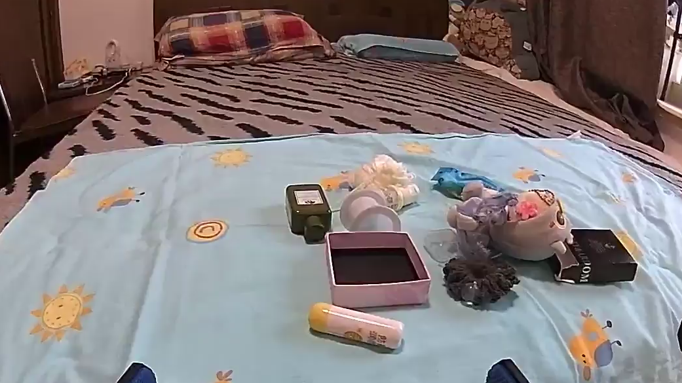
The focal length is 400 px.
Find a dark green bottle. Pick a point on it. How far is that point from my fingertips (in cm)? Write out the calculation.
Where the fingertips would meet: pixel (323, 357), depth: about 13.1 cm
Dark green bottle: pixel (306, 211), depth: about 39.8 cm
Ahead = object depth - fingertip depth = 39.8 - 13.1 = 26.7 cm
Right of the fingertips: about -1.7 cm
Down from the fingertips: about -7.5 cm
Distance = sqrt(ahead^2 + right^2 + down^2) = sqrt(26.7^2 + (-1.7)^2 + (-7.5)^2) = 27.8 cm
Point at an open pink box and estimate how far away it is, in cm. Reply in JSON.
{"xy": [377, 268], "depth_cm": 34.1}
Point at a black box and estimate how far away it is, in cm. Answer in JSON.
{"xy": [596, 258], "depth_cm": 31.8}
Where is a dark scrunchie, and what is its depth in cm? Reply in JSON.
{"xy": [481, 276], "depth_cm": 31.6}
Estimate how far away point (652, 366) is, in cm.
25.7
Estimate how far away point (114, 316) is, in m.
0.294
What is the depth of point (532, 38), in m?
1.437
